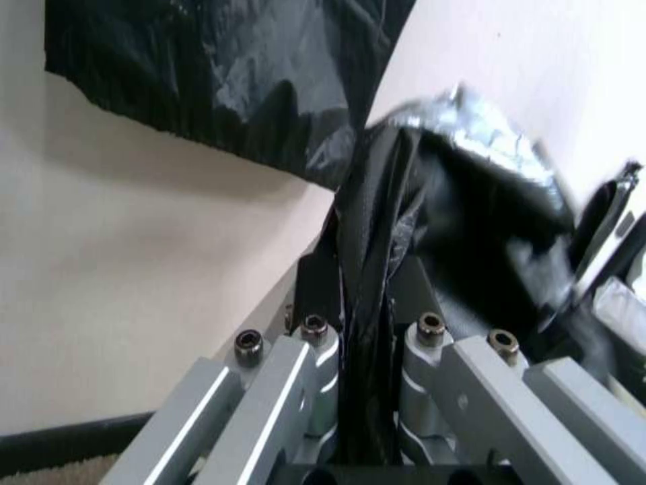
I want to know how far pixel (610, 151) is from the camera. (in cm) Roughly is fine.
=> 92 cm
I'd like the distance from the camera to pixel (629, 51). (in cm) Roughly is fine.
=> 72 cm
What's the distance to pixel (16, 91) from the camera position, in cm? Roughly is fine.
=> 24 cm
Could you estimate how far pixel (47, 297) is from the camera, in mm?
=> 319 mm
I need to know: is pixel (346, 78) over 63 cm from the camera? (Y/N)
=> N
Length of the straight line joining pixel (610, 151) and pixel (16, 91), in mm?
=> 1268 mm
